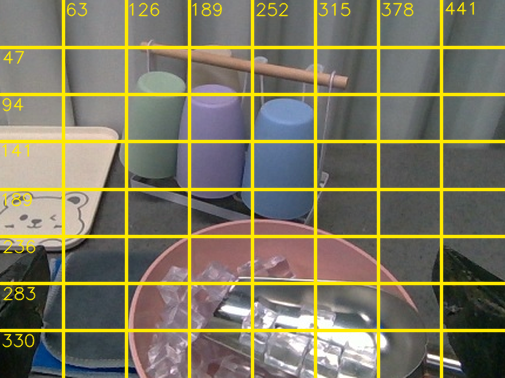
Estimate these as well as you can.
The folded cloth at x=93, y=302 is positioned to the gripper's left.
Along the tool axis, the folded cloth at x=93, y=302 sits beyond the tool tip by 23.4 cm.
